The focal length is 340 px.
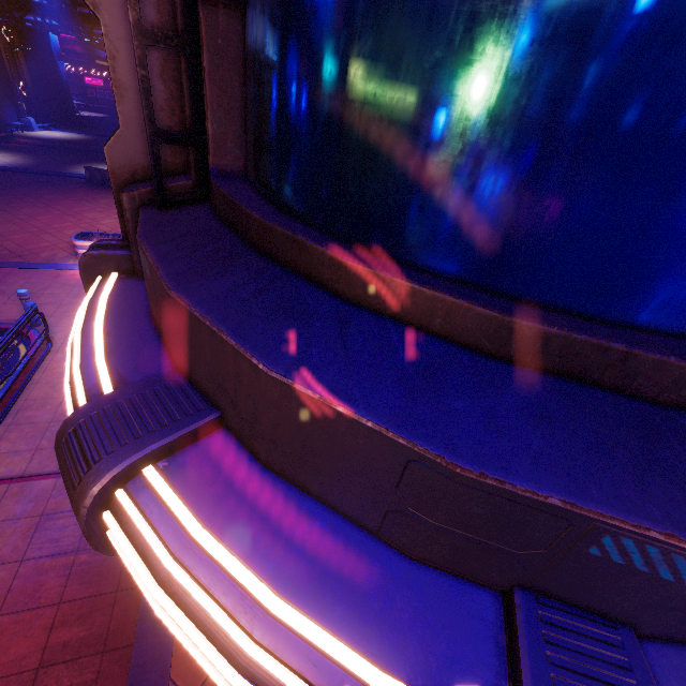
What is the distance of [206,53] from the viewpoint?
2.21 m

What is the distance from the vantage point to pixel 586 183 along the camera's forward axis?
124 cm

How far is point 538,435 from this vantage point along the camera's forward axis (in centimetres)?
127

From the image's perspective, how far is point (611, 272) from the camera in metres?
1.37

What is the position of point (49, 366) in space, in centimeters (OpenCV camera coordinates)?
(-720, 57, 842)

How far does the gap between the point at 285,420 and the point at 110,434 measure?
940 mm

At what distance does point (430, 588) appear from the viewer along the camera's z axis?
1.45 metres

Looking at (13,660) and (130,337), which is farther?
(13,660)

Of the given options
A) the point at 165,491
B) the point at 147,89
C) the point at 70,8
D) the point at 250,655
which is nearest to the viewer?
the point at 250,655

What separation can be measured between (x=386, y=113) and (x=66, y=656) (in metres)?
6.93

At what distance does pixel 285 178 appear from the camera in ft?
6.56

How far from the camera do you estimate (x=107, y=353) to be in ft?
7.61

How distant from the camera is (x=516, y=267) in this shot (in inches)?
57.9

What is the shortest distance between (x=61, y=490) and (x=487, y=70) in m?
8.17

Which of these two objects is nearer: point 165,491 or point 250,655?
point 250,655

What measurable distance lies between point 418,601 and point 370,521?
0.35 meters

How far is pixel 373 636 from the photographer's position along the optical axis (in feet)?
4.24

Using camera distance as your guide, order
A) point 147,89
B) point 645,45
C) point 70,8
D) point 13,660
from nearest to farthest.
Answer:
point 645,45
point 147,89
point 13,660
point 70,8

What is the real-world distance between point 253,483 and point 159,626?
4935mm

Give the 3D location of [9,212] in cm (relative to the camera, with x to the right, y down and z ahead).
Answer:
(-1513, -590, 1554)

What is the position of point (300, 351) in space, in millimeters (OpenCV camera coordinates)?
(-185, 35, 1500)

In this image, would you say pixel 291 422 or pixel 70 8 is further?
pixel 70 8

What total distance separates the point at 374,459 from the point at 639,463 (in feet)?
3.09
